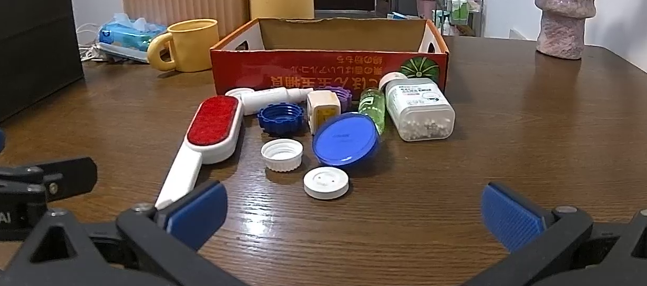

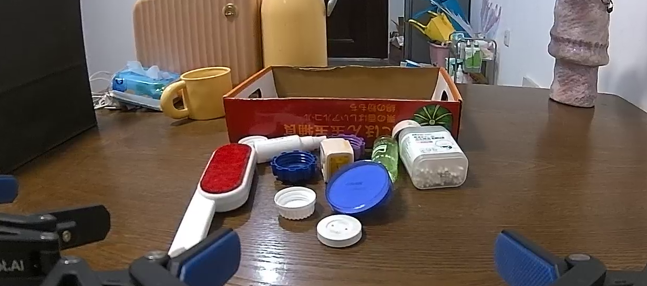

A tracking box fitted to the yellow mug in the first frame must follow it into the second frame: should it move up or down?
Down.
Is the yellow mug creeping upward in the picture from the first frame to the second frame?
No.
